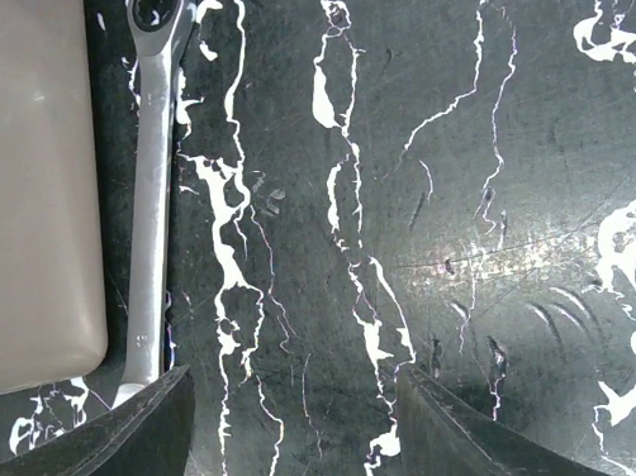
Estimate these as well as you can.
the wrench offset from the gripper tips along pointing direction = 0.176 meters.
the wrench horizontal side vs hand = Left.
